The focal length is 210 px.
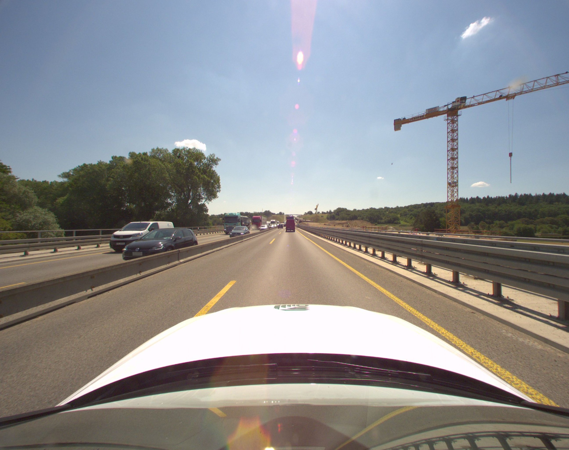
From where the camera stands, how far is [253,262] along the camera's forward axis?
8.84 meters

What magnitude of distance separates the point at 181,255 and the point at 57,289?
15.4ft

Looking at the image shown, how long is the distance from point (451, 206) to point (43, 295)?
235 feet

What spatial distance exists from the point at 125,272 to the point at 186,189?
5117cm

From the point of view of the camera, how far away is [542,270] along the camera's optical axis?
3167mm

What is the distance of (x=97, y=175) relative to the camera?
72775mm

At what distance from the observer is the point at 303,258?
9810mm

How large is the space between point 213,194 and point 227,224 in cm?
2176

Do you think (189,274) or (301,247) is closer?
(189,274)

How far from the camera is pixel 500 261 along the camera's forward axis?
3.79 m

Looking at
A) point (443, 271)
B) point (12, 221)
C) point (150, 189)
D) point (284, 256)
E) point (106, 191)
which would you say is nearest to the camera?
point (443, 271)

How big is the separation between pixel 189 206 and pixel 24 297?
50.4 m

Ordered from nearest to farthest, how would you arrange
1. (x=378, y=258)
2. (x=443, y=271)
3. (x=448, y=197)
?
(x=443, y=271) < (x=378, y=258) < (x=448, y=197)

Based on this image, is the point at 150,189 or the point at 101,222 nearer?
the point at 150,189

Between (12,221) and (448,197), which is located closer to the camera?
(12,221)

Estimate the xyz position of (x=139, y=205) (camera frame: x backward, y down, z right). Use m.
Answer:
(-63.12, -5.35, -44.26)

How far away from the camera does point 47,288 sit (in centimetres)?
389

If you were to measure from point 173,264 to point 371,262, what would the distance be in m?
7.61

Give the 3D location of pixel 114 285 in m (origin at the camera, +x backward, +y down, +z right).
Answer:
(-5.21, 1.49, -4.26)

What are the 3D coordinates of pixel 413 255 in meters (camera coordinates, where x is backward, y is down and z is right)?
(-6.52, 0.96, 3.81)

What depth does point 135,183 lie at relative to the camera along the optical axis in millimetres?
60945

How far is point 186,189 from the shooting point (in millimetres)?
55696

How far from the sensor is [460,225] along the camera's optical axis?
56057 mm
